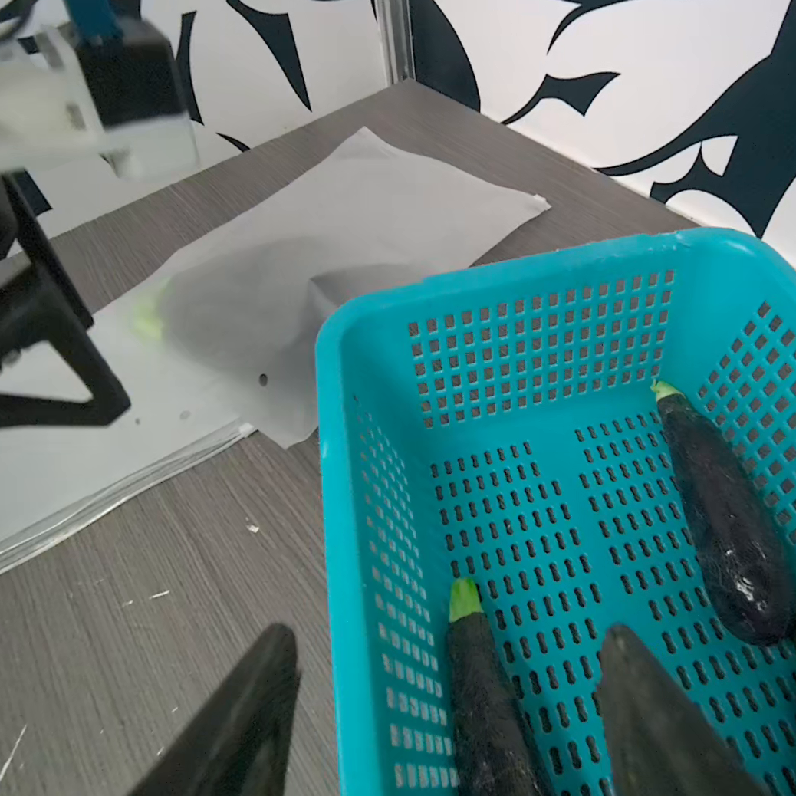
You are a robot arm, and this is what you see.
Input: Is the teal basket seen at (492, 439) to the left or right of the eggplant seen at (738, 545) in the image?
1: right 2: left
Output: 2
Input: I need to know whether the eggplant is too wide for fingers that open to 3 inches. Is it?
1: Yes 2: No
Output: 2
